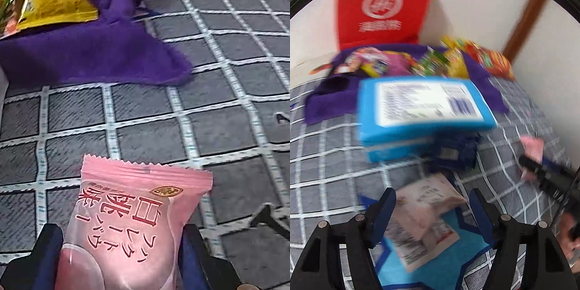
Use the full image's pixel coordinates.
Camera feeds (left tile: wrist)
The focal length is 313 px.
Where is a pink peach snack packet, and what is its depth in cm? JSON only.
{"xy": [130, 254], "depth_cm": 10.1}
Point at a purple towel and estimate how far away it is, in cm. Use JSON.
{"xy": [94, 51], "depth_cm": 19.6}
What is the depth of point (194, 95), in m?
0.19
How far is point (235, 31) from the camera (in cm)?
23.2
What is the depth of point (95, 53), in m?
0.20
